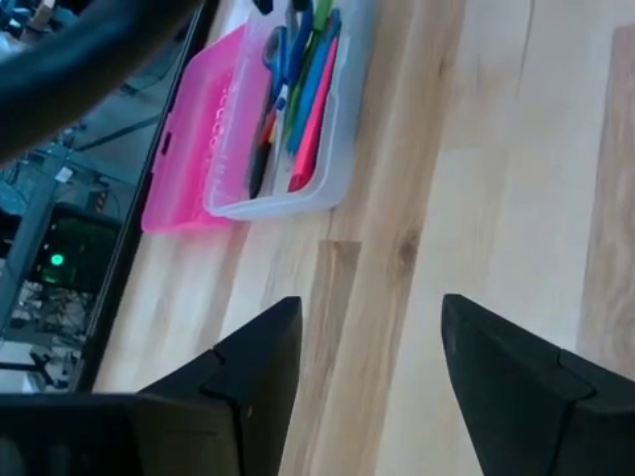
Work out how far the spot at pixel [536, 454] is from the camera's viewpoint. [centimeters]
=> Seen from the camera, the spot at pixel [536, 454] lies at a depth of 6.4 centimetres.
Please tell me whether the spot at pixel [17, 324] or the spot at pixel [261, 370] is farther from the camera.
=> Comparing how far the spot at pixel [17, 324] and the spot at pixel [261, 370] are from the camera, the farther is the spot at pixel [17, 324].
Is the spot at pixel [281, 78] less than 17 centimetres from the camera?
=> no
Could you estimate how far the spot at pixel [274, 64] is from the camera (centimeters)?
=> From the viewpoint of this photo, the spot at pixel [274, 64] is 38.1 centimetres away.
